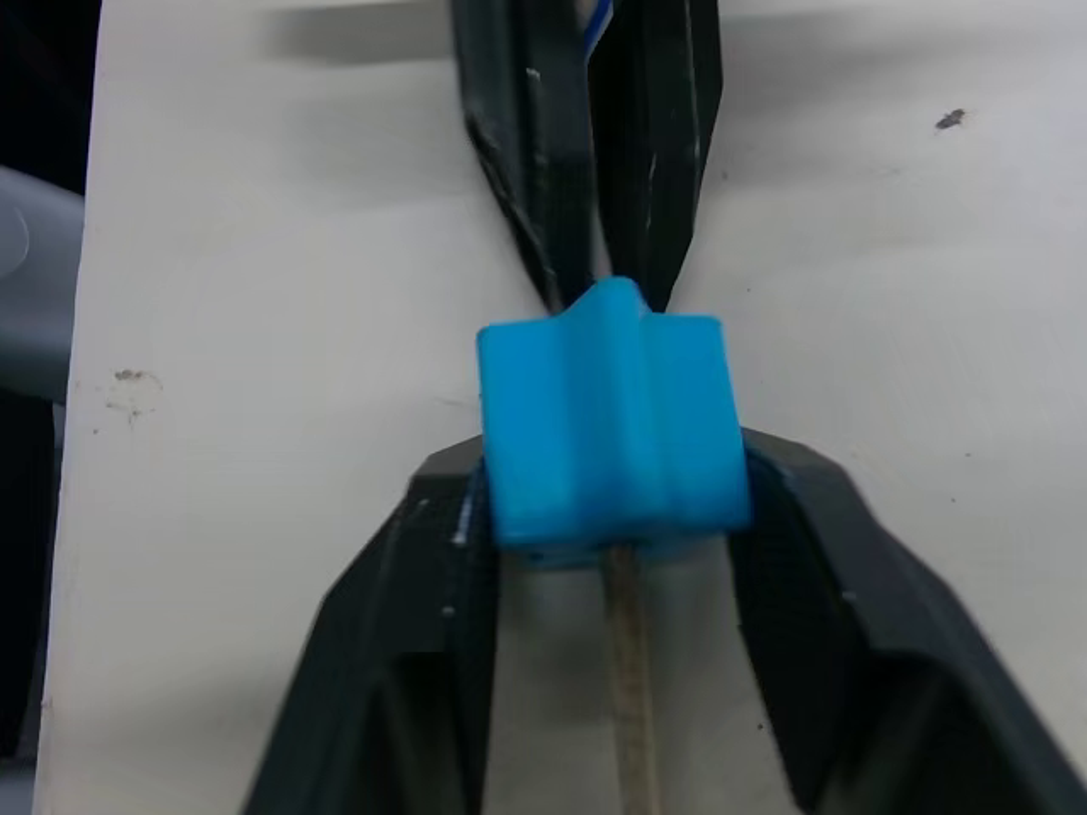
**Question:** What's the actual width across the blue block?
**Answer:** 0.03 m

